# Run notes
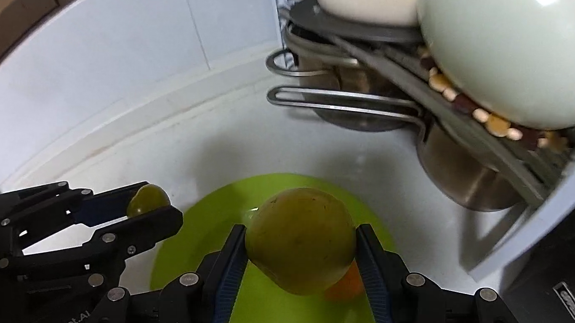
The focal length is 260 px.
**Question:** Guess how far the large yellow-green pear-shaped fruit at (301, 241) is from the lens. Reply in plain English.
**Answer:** 0.091m.

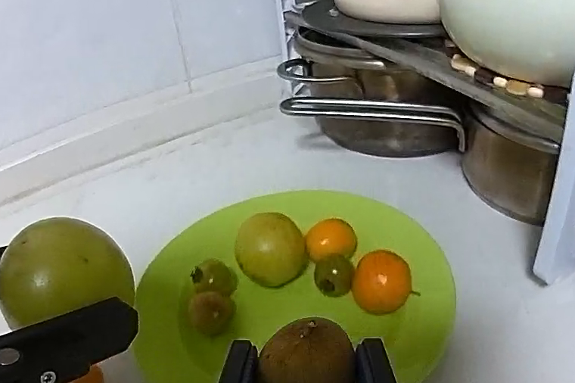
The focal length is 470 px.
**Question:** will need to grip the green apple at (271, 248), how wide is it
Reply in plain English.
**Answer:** About 0.048m, judging by the image.

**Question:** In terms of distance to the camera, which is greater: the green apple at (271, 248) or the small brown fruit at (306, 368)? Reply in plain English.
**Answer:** The green apple is further.

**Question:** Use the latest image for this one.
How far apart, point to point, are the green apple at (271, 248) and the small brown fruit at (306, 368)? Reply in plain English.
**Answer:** Best guess: 0.204m.

